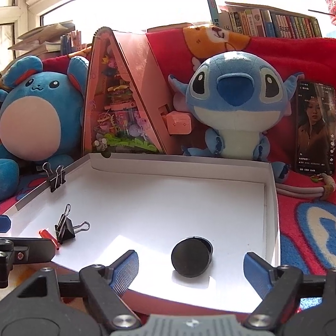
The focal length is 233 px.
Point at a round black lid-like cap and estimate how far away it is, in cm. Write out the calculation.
Position in the image: (191, 256)
Opposite edges: (171, 257), (211, 257)
Apparent size = 211 - 171 = 40 px
True size ~ 3.5 cm
Depth = focal length * true size / apparent size = 233 * 3.5 / 40 = 20.4 cm
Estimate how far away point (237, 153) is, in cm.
31.5
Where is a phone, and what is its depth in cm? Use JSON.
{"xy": [316, 127], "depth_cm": 33.4}
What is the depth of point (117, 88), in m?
0.326
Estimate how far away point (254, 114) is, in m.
0.281
